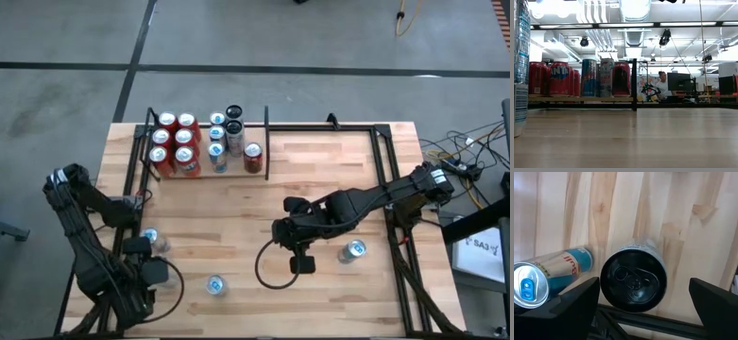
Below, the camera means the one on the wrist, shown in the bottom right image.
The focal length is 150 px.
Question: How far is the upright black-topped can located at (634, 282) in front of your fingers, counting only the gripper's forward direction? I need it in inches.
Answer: Approximately 0.3in.

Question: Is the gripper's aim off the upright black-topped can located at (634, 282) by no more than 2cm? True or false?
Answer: true

